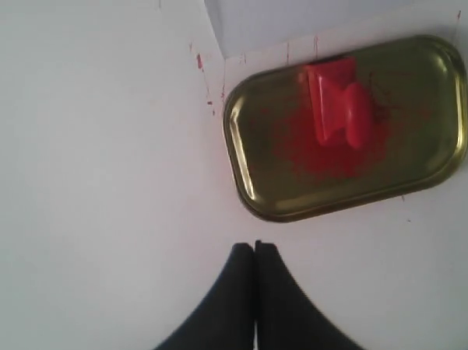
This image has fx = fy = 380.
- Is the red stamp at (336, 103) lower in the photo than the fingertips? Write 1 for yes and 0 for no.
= 0
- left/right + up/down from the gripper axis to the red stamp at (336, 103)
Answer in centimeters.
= 4 to the right, 4 up
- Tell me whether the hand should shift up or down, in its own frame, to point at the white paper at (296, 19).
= up
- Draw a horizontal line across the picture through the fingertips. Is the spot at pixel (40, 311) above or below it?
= below
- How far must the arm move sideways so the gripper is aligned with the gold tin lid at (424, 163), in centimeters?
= 10 to the right
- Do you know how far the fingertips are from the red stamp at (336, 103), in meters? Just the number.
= 0.10
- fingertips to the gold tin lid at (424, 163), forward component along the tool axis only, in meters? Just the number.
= 0.11
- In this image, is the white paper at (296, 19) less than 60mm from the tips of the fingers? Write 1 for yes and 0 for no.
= 0
